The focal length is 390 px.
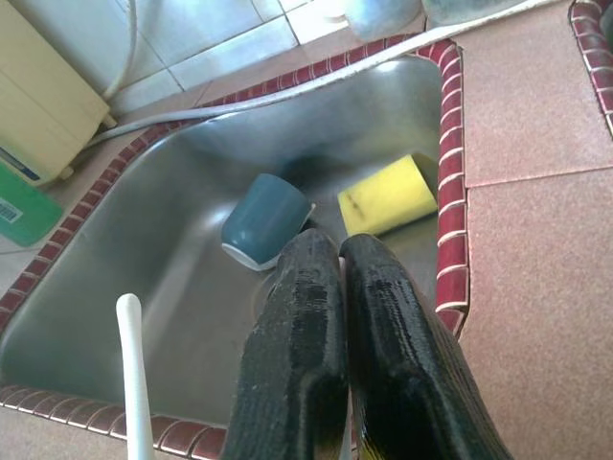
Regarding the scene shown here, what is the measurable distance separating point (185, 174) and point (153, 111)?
10.8 cm

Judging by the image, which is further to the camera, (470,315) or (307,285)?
(470,315)

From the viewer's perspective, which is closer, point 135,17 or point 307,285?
point 307,285

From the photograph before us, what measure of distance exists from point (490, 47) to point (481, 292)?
0.190m

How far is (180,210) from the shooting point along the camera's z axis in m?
0.519

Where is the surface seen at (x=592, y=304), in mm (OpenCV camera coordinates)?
(99, 28, 134)

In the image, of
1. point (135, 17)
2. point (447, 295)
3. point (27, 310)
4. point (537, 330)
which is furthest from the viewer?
point (135, 17)

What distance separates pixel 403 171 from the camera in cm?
39.6

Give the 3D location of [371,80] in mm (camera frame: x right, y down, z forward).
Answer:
(57, -128, 344)

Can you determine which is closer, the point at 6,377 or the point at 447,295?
the point at 447,295

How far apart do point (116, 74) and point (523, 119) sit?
526 mm

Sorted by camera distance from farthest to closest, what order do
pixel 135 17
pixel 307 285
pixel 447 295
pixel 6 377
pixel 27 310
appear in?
pixel 135 17 → pixel 27 310 → pixel 6 377 → pixel 447 295 → pixel 307 285

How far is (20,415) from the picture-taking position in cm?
24.2

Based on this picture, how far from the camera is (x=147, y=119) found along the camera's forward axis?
492mm

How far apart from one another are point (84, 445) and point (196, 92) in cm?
41.2

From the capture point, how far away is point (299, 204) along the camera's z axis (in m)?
0.428

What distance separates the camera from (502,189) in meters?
0.183

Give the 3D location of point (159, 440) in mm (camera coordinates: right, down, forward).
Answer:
(-69, 101, 181)

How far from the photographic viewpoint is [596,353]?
0.124 m

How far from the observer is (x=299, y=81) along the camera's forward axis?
1.247 ft

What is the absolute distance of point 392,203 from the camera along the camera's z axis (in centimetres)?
38.7

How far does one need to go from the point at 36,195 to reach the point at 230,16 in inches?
11.41

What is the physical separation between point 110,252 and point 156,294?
0.250ft
